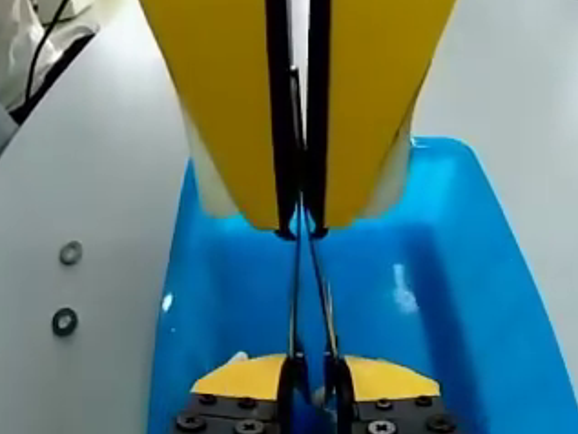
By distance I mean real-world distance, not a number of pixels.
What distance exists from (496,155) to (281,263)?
0.530 ft

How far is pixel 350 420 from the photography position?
0.250 feet

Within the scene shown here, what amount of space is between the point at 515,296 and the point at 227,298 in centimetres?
11.8

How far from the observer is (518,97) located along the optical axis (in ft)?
0.909

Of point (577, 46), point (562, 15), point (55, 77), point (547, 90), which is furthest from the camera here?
point (55, 77)

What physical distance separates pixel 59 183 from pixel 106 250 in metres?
0.076

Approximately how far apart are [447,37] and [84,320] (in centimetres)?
40.9

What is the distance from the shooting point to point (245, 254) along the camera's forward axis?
183 mm

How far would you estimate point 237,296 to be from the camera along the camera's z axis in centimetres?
17.0

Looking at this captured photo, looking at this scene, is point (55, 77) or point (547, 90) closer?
point (547, 90)

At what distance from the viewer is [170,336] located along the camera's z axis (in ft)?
0.354

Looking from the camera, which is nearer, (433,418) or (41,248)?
(433,418)

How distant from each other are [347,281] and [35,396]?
6.19 inches

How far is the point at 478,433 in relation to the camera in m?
0.120

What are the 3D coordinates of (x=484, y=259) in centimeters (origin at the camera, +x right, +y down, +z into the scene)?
(7.5, 1.8, 13.6)

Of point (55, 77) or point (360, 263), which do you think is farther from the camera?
point (55, 77)

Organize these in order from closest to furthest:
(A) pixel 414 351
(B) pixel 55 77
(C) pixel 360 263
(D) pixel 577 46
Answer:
(A) pixel 414 351 < (C) pixel 360 263 < (D) pixel 577 46 < (B) pixel 55 77

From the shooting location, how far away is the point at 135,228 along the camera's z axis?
0.651ft

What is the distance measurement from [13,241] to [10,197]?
0.146ft

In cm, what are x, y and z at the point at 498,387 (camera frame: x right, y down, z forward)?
(7.5, 6.5, 11.7)

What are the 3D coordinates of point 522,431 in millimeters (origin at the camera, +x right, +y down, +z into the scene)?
(76, 75, 98)

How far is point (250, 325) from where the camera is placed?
0.526ft

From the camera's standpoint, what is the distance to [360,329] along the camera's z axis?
6.17 inches
